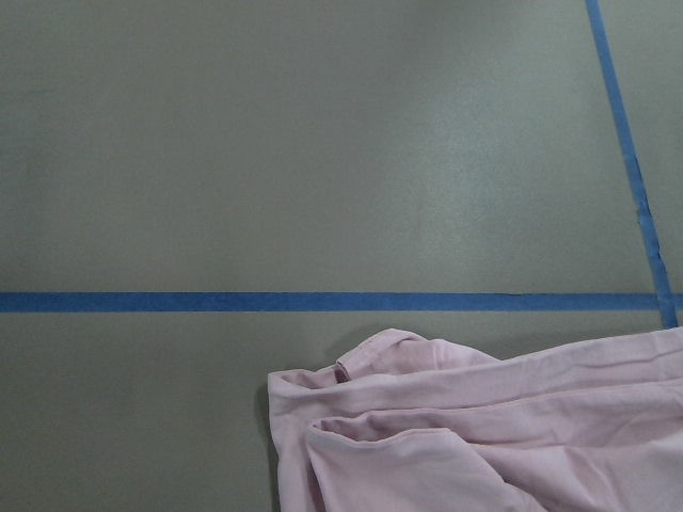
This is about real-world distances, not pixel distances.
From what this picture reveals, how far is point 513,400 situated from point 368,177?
0.14 m

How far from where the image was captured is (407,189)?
11.32 inches

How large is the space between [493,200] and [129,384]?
0.22 m

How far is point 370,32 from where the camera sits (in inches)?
12.60

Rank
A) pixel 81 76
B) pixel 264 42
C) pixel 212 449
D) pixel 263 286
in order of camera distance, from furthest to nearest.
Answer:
pixel 264 42 > pixel 81 76 > pixel 263 286 > pixel 212 449

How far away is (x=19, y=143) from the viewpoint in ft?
0.87

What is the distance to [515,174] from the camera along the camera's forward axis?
0.986ft

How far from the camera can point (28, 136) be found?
268 millimetres

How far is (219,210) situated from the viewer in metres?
0.27

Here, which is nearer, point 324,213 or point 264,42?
point 324,213

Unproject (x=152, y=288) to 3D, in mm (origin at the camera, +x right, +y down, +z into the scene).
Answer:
(-96, 15, 252)

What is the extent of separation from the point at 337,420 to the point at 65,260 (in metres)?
0.16

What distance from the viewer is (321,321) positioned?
257 mm

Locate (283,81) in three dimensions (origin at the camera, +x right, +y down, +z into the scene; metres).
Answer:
(-0.035, -0.107, 0.300)

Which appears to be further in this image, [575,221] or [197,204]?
[575,221]

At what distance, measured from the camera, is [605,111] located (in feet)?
1.07

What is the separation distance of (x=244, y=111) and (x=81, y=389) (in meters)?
0.17

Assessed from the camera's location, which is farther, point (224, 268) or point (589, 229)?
point (589, 229)

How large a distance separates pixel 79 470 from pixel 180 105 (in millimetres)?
197

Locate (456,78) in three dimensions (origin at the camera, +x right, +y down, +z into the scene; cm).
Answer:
(7.3, -11.6, 31.7)

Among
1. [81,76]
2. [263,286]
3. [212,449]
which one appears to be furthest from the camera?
[81,76]

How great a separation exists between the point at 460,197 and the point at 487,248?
33 mm

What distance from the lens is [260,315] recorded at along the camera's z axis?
10.00 inches
